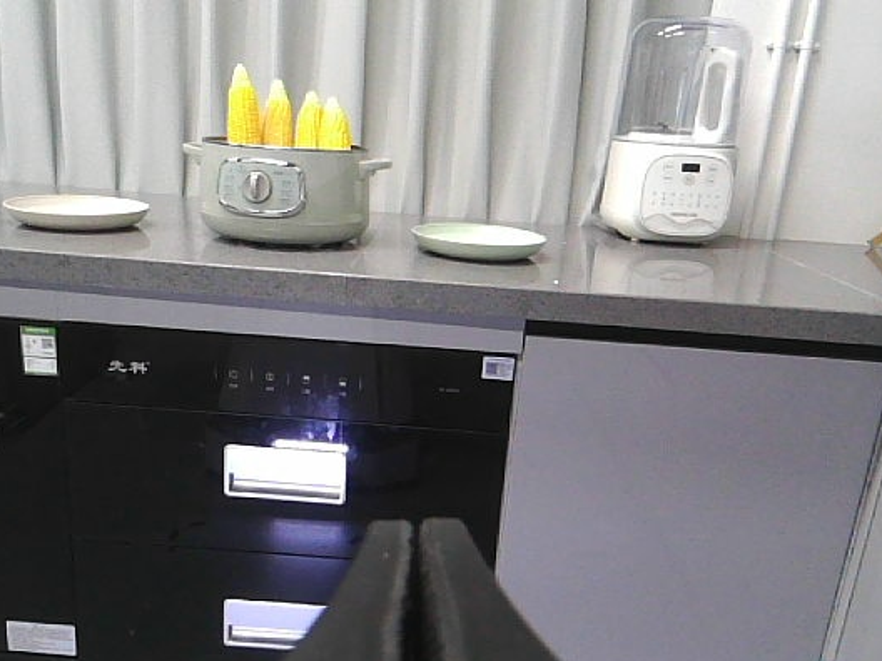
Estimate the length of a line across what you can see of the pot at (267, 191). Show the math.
Physical size ≈ 25.3 cm
Opposite edges: (201, 187), (368, 199)
Size in pixels = √((368 − 201)² + (199 − 187)²) = 167 px
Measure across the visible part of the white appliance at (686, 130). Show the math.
Physical size ≈ 21.2 cm
Opposite edges: (618, 119), (733, 138)
Size in pixels = √((733 − 618)² + (138 − 119)²) = 117 px
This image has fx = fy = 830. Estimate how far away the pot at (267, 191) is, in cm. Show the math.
Depth = focal length × physical size / size in pixels = 830 × 25.3 / 167 = 125.7 cm
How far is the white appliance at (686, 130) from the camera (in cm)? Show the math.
Depth = focal length × physical size / size in pixels = 830 × 21.2 / 117 = 150.4 cm
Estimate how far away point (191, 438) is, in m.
1.115
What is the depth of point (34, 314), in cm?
106.5
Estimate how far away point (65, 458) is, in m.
1.129
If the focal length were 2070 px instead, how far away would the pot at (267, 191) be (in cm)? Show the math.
Depth = focal length × physical size / size in pixels = 2070 × 25.3 / 167 = 313.6 cm
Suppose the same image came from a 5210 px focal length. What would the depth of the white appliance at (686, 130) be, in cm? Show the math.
Depth = focal length × physical size / size in pixels = 5210 × 21.2 / 117 = 944.0 cm
